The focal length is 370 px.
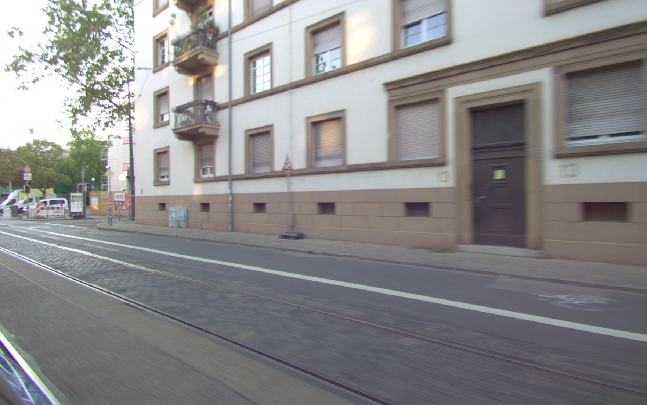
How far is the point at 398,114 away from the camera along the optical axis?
11.1m

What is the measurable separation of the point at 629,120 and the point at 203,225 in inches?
616

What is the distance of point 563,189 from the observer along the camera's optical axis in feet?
27.4

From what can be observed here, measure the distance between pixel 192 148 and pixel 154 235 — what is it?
4.54 m

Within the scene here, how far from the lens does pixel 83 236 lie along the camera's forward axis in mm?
16705

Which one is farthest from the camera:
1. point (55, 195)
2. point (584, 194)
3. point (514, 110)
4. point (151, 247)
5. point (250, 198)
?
point (55, 195)

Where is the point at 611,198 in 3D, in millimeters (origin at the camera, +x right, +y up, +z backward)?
(5969, 78, -7853)

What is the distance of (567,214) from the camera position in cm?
834

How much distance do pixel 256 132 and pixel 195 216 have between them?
576 centimetres

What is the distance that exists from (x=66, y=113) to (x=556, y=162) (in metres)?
28.0

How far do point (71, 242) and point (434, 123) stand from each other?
13888mm

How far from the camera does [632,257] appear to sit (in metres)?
7.67

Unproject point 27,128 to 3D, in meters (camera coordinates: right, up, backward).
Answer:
(-17.45, 4.24, -20.79)

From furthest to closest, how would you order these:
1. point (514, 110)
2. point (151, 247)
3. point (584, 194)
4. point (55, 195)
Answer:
point (55, 195) > point (151, 247) > point (514, 110) > point (584, 194)

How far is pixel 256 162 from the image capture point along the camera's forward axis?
15205 millimetres

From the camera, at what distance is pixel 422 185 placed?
10.5 m

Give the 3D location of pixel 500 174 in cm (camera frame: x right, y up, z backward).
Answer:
(448, 70, -949)

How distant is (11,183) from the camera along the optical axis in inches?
2165

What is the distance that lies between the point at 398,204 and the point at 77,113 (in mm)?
23926

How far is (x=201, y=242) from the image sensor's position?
1403 centimetres

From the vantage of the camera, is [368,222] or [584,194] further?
[368,222]

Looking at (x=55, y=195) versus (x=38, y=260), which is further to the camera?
(x=55, y=195)

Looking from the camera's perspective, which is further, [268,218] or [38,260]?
[268,218]
